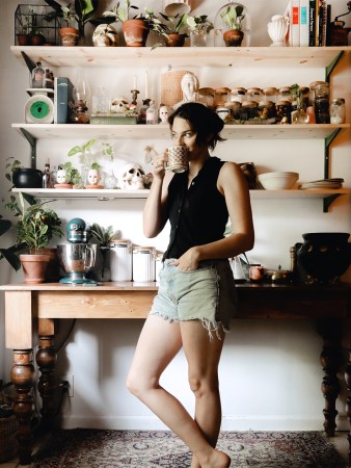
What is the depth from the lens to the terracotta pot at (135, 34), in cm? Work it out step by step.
Opposite edges: (135, 19), (135, 47)
Actual size across the view: about 14.8 cm
Apparent size = 47 - 19 = 28 px
Focal length: about 480 px
Distance = focal length * actual size / apparent size = 480 * 14.8 / 28 = 253.7 cm
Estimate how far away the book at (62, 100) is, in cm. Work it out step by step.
Opposite edges: (63, 77), (63, 123)
Actual size across the view: about 24.4 cm
Apparent size = 123 - 77 = 46 px
Distance = focal length * actual size / apparent size = 480 * 24.4 / 46 = 254.6 cm
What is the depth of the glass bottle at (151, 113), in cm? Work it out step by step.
Opposite edges: (151, 100), (151, 124)
Actual size across the view: about 13.0 cm
Apparent size = 124 - 100 = 24 px
Distance = focal length * actual size / apparent size = 480 * 13.0 / 24 = 260.0 cm
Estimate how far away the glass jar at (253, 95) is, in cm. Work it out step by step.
Opposite edges: (246, 94), (263, 94)
Actual size across the view: about 9.3 cm
Apparent size = 263 - 246 = 17 px
Distance = focal length * actual size / apparent size = 480 * 9.3 / 17 = 262.6 cm
